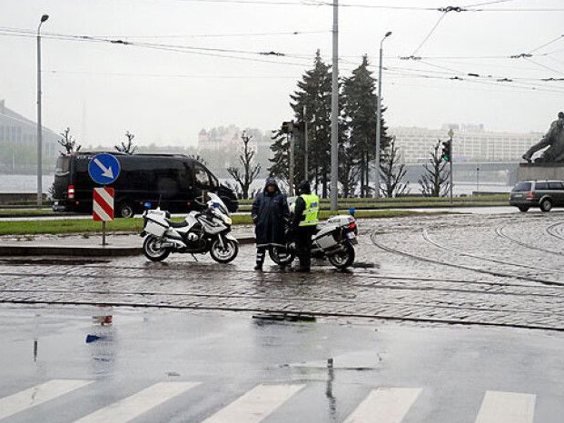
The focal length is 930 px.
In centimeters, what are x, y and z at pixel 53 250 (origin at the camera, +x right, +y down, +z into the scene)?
(-464, 78, 1888)

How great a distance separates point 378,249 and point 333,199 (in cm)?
1352

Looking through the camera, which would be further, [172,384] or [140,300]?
[140,300]

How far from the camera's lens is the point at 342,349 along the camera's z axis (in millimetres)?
8305

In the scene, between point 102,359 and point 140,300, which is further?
point 140,300

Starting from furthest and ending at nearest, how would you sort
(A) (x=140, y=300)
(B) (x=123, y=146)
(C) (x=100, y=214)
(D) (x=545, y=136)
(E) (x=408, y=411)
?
1. (B) (x=123, y=146)
2. (D) (x=545, y=136)
3. (C) (x=100, y=214)
4. (A) (x=140, y=300)
5. (E) (x=408, y=411)

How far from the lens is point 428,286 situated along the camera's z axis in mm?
13677

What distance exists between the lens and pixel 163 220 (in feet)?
57.2

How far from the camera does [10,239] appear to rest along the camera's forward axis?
2217 cm

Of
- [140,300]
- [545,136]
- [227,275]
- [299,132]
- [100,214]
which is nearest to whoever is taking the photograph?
[140,300]

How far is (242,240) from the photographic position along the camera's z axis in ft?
72.9

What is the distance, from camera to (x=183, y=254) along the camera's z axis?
19.4m

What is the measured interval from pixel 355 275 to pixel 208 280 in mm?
2495

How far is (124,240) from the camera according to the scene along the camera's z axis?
21522mm

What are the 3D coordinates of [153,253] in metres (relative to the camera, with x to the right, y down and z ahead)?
(-2.42, 0.80, 17.65)

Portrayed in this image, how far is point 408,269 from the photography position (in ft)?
53.3

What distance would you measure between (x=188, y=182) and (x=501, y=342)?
30225 mm

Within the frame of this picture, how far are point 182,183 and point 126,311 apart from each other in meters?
27.6

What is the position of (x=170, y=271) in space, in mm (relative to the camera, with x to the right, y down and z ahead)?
(-1892, 1023, 15792)

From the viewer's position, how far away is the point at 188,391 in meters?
6.55

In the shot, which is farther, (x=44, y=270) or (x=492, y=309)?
(x=44, y=270)

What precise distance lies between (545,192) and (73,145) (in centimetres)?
3651

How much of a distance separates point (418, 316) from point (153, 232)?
7.96 m
